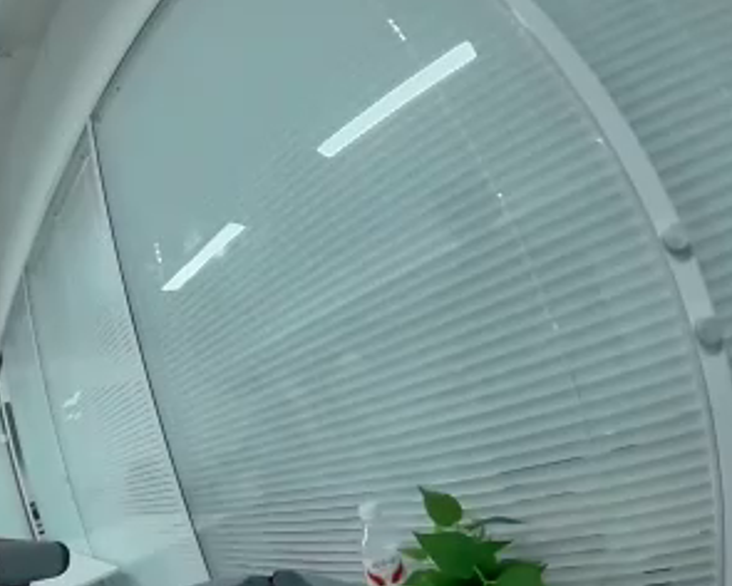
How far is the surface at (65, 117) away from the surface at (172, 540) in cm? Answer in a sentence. The surface at (65, 117) and the surface at (172, 540) sit about 172.5 centimetres from each other.
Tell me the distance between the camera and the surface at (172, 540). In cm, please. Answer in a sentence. The camera sees the surface at (172, 540) at a depth of 84.8 centimetres.
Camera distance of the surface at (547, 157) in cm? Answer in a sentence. The image puts the surface at (547, 157) at a depth of 50.4 centimetres.
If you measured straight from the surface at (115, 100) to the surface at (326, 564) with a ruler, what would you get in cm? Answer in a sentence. The actual distance between the surface at (115, 100) and the surface at (326, 564) is close to 153.6 centimetres.
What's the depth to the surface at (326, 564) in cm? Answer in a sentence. The range from the camera to the surface at (326, 564) is 62.3 centimetres.
